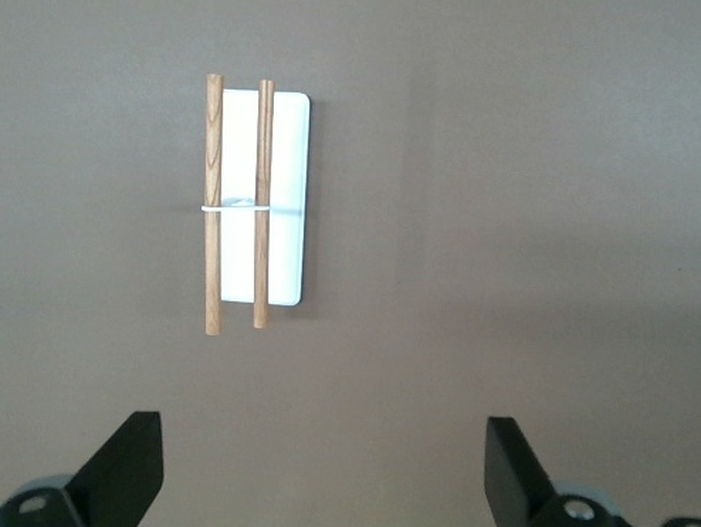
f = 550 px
Input: Taking 1000 mm as the threshold, is point (0, 293) beyond it from the camera?
Output: no
Input: Taking 1000 mm as the threshold, is point (203, 23) beyond it from the camera?
Output: no
Input: Taking 300 mm as the threshold, is point (267, 129) beyond it from the camera?
Output: yes
Input: Taking 1000 mm as the threshold, is point (470, 39) beyond it from the camera?
Output: no
